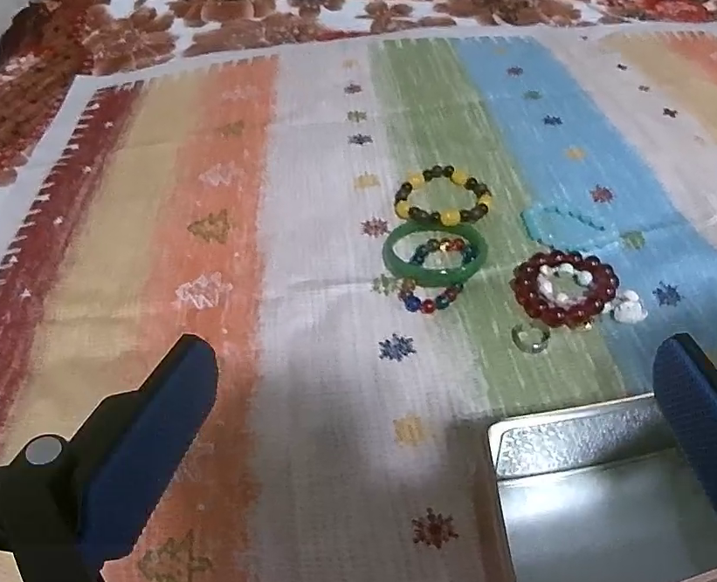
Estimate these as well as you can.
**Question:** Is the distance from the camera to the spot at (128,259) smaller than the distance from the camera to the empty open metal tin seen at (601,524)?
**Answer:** No

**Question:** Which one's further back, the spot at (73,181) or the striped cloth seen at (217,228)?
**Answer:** The spot at (73,181) is deeper.

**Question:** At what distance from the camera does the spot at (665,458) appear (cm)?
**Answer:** Close to 24.4cm.

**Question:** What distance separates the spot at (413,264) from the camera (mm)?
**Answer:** 378mm, roughly.

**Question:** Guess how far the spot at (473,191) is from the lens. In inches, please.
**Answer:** The spot at (473,191) sits about 16.9in away.

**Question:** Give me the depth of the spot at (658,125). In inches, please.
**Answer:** Approximately 18.2in.

